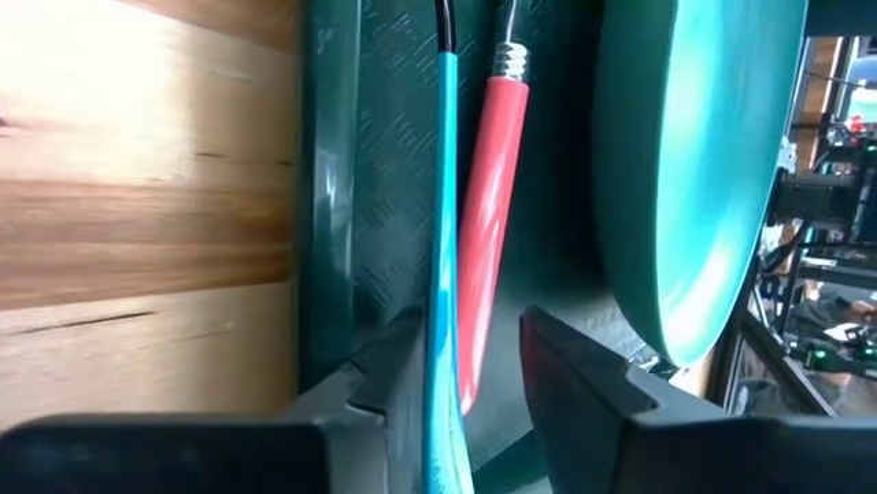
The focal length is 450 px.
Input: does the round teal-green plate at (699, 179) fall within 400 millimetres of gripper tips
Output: Yes
